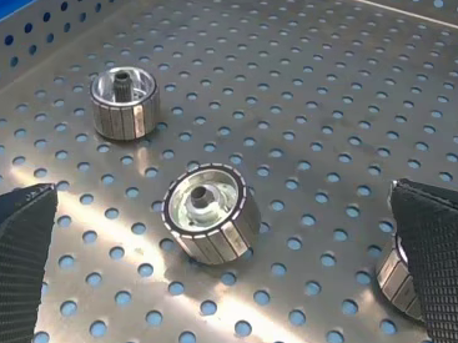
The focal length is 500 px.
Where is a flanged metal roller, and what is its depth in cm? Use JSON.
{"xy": [211, 211], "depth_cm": 21.2}
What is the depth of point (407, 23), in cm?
37.8
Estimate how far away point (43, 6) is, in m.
0.33
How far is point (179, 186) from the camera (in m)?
0.23
